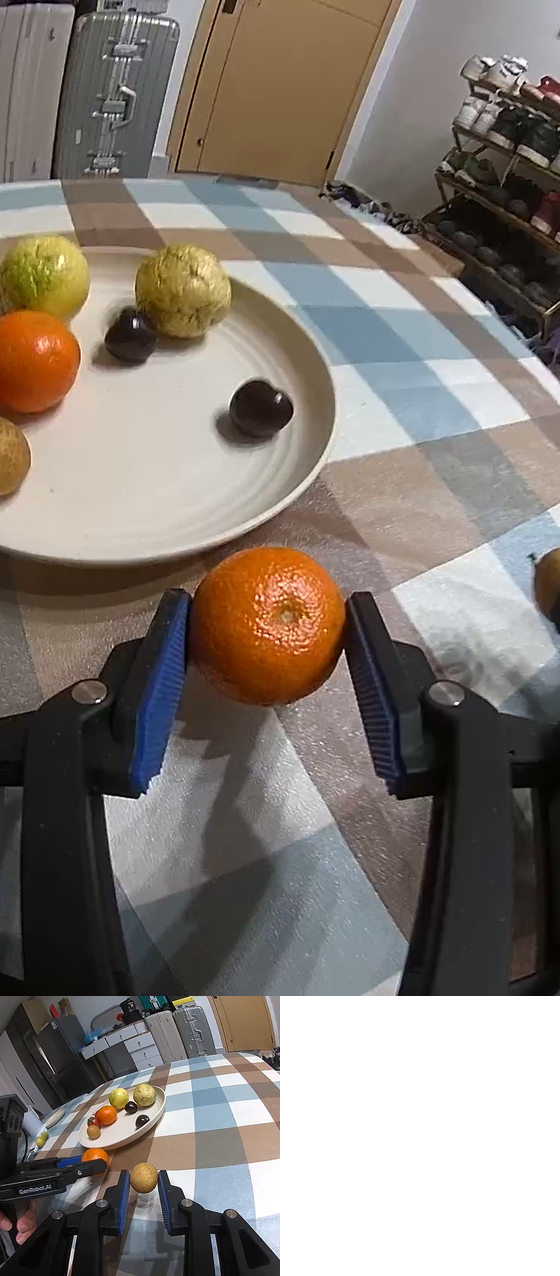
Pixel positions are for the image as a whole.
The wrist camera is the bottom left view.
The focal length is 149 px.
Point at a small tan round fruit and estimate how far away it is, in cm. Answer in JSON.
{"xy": [144, 1181], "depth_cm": 11.6}
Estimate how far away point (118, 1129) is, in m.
0.284
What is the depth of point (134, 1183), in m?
0.118
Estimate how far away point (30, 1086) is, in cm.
229.7
